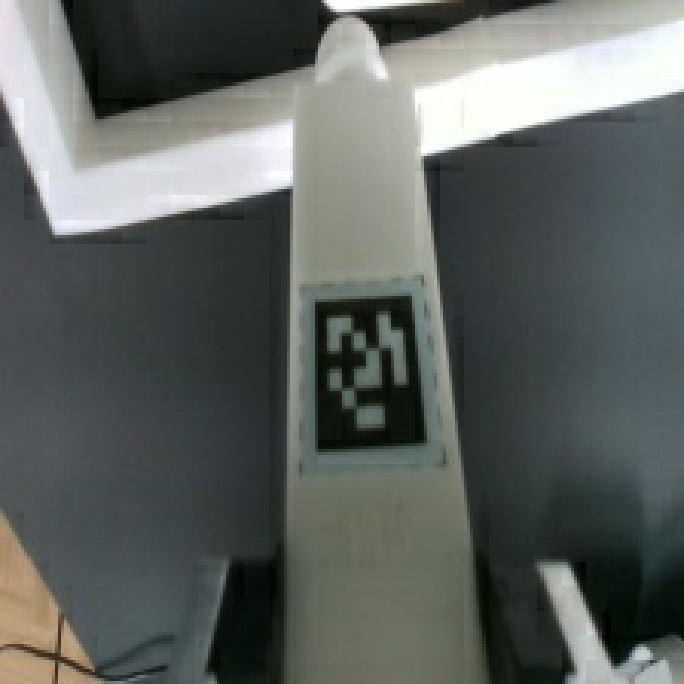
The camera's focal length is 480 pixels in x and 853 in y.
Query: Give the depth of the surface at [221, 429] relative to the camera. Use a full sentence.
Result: The estimated depth of the surface at [221, 429] from the camera is 35.1 centimeters.
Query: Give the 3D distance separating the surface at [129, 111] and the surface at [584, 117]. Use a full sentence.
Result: The straight-line distance between the surface at [129, 111] and the surface at [584, 117] is 24.5 centimeters.
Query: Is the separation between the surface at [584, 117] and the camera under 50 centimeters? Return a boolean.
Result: True
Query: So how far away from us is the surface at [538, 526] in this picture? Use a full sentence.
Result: The depth of the surface at [538, 526] is 40.8 centimeters.
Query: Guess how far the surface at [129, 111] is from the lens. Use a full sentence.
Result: From the lens, the surface at [129, 111] is about 25.6 centimeters away.
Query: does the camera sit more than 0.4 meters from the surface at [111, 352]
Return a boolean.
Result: False
